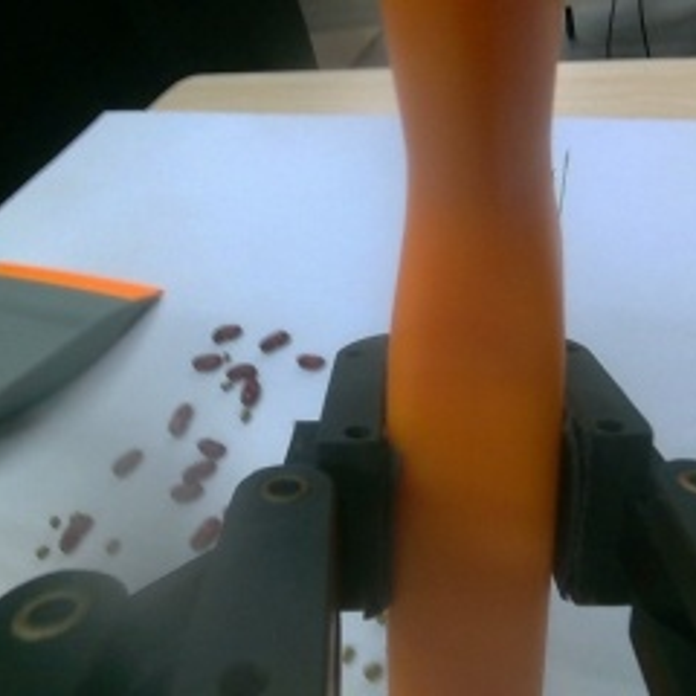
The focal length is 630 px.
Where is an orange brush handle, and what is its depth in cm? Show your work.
Pixel: (474, 352)
Endpoints: (390, 347), (561, 347)
Apparent size = 561 - 390 = 171 px
Real size ≈ 2.1 cm
Distance = focal length * real size / apparent size = 630 * 2.1 / 171 = 7.7 cm
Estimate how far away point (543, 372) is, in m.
0.078
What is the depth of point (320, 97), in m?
0.526
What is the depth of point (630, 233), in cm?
30.4
